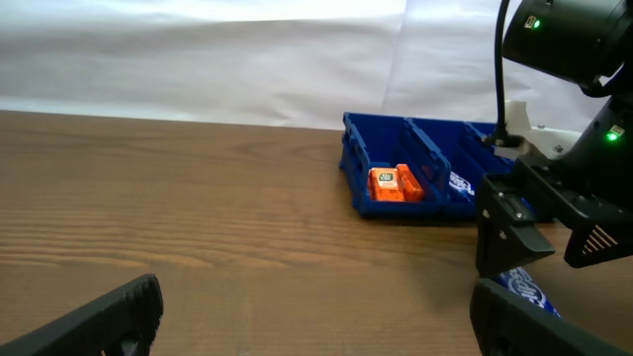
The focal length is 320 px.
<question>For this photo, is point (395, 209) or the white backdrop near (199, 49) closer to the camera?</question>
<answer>point (395, 209)</answer>
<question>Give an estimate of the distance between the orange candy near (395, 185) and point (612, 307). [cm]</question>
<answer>24.6 centimeters</answer>
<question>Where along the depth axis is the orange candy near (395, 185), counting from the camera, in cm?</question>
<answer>41.2 centimeters</answer>
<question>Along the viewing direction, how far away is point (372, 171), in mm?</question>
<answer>425 millimeters</answer>
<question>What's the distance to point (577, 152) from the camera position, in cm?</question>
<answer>22.0 centimeters</answer>
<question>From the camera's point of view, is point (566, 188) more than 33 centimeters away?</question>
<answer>no</answer>
